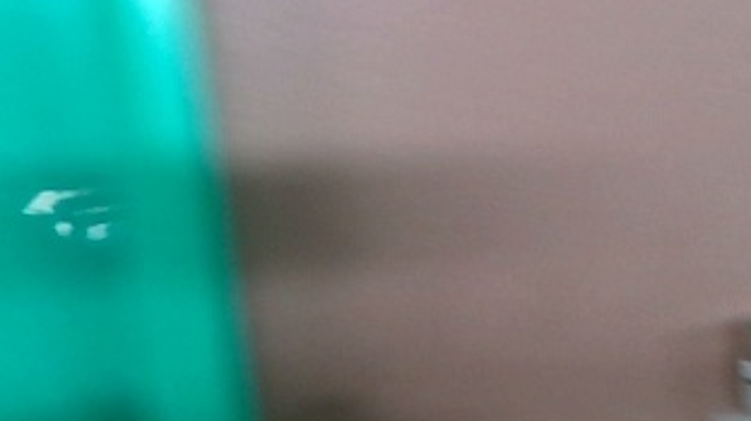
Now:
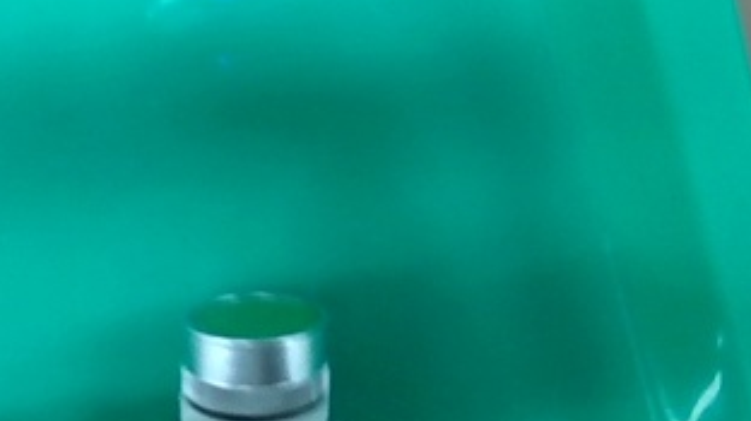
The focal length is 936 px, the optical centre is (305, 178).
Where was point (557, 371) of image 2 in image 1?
out of view
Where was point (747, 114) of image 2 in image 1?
[211, 305]
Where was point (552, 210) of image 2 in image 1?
[108, 347]
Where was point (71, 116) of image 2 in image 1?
out of view
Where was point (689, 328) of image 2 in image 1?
out of view
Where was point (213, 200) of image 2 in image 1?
out of view
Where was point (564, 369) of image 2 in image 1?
out of view
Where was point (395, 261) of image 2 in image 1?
out of view
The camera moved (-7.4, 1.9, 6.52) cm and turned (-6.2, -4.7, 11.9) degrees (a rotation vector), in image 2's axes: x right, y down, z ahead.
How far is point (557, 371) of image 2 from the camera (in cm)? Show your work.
In image 1: out of view, so can't triangulate
Estimated depth ≈ 19.6 cm
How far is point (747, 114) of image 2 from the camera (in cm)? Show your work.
In image 1: (211, 305)
Lens distortion: small
Without the rotation = (211, 305) rotated by (6.2, 4.7, -11.9) degrees = (306, 212)
Parallax in x = 306 - 747 = -441 px
Pixels from centre = 306 - 305 = 1 px
Depth = (focal length * move right - pixels from centre * move ahead) / parallax = (936 * (-7.4) - 1 * 6.52) / (-441) = (-6926.4 - 6.52) / (-441) = -6932.92 / (-441) = 15.7 cm
